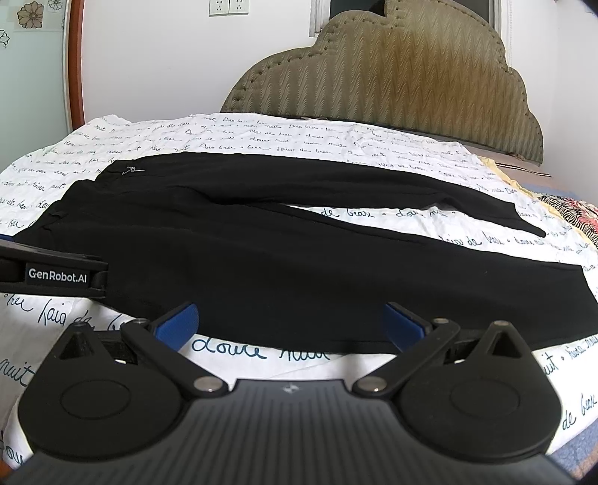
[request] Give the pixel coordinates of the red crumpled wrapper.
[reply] I don't see any red crumpled wrapper in this image.
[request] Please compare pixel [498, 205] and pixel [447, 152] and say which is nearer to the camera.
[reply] Pixel [498, 205] is the nearer one.
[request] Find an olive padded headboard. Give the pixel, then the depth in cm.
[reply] [392, 82], 106 centimetres
